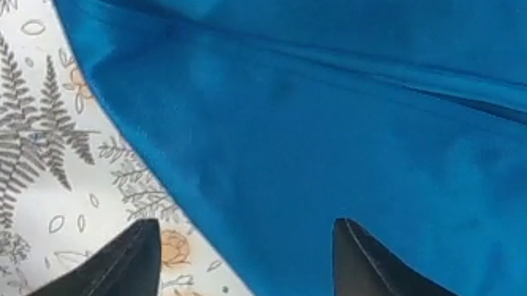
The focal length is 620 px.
Q1. Does the blue cloth at <451, 22> appear on the right-hand side relative to the gripper? Return a boolean.
A1. True

Q2. how far is the blue cloth at <451, 22> in front of gripper along the direction its pointing
In metres, please. Just the number.
A2. 0.084

